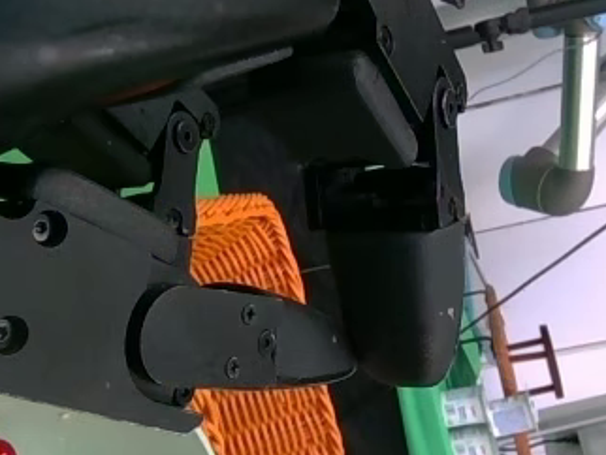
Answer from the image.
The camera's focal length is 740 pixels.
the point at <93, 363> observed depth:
9.7 centimeters
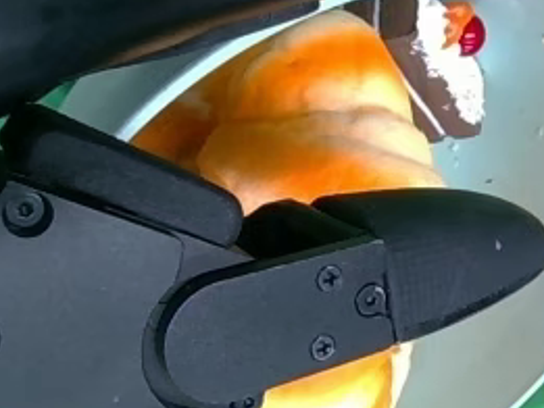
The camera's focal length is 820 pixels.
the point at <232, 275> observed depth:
11.7 centimeters
